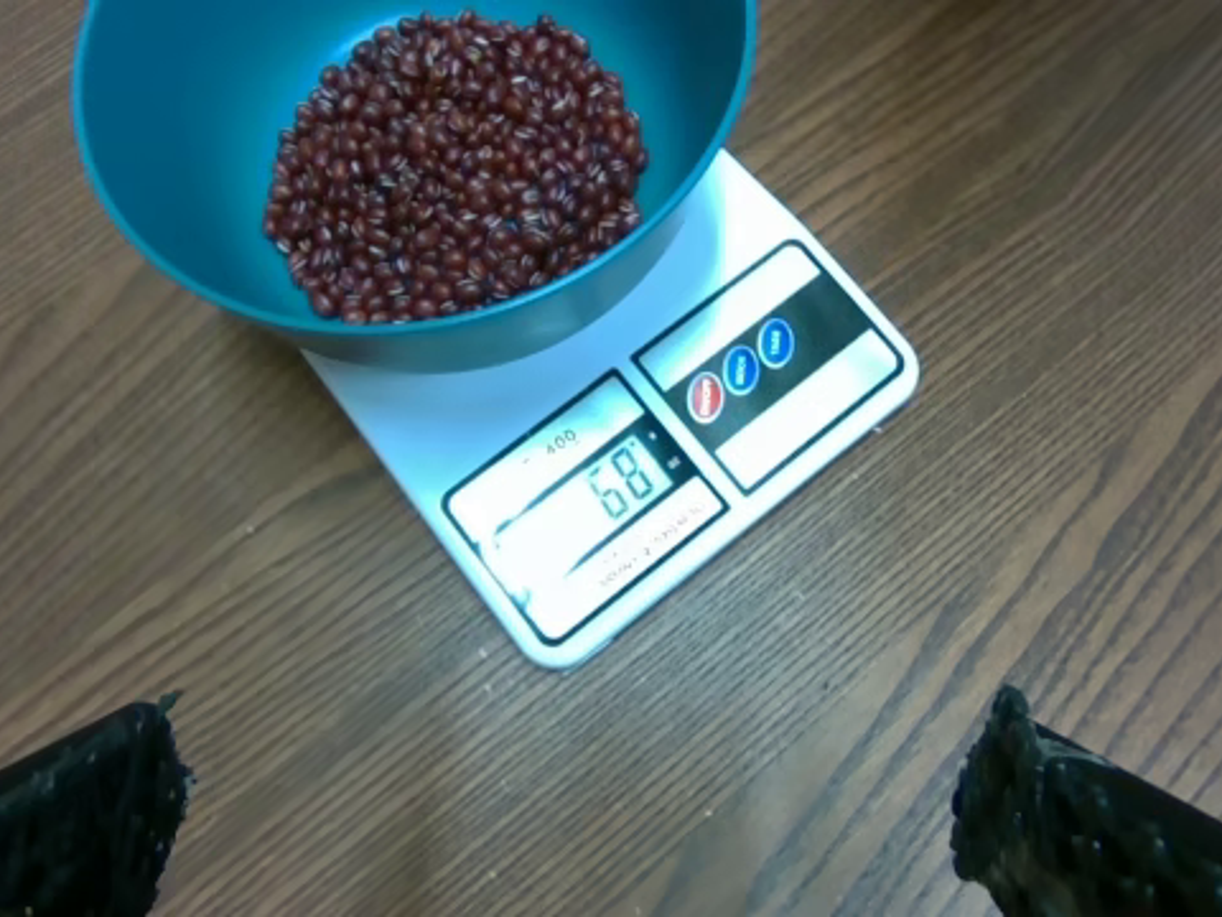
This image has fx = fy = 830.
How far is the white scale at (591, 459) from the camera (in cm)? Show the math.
Physical span ≈ 15.2 cm
Edges: (428, 522), (811, 234)
Apparent span = √((811 − 428)² + (522 − 234)²) = 479 px
Depth = focal length × physical span / apparent span = 830 × 15.2 / 479 = 26.3 cm
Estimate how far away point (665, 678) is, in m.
0.247
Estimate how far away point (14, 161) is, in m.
0.323
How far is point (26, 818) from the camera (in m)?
0.071
